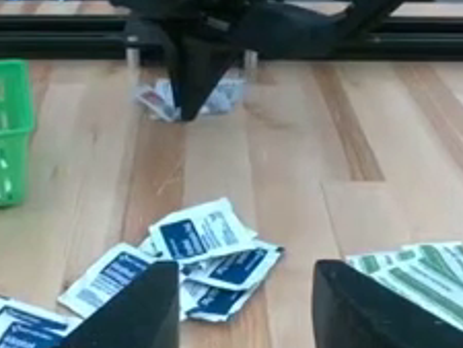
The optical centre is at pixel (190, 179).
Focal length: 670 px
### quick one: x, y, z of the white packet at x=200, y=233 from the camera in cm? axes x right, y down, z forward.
(0.6, 3.0, 37.3)

